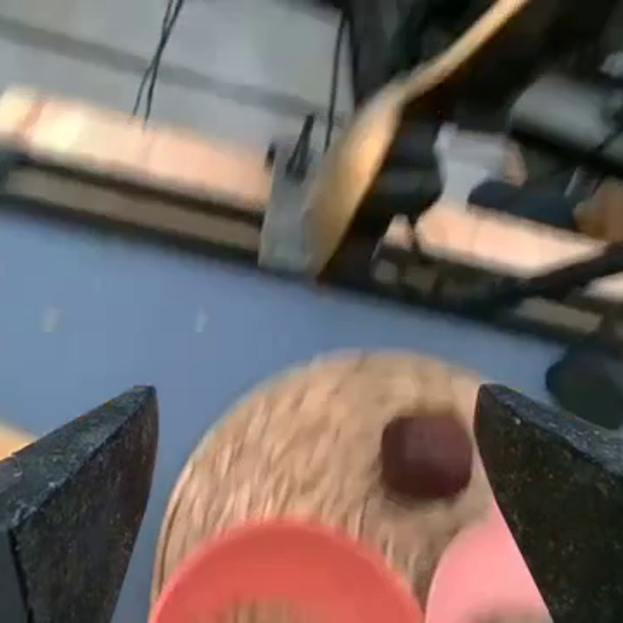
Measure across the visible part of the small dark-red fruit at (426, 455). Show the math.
Physical size ≈ 5.6 cm
Endpoints: (426, 414), (426, 499)
Size in pixels = 499 − 414 = 85 px
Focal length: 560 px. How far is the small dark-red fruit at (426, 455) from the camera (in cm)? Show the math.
Distance from the camera = focal length × physical size ÷ size in pixels = 560 × 5.6 ÷ 85 = 36.9 cm
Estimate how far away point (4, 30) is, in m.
2.11
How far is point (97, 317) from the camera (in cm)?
45.7
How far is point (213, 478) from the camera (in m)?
0.39
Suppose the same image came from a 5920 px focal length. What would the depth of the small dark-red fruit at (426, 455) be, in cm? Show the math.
Distance from the camera = focal length × physical size ÷ size in pixels = 5920 × 5.6 ÷ 85 = 390.0 cm
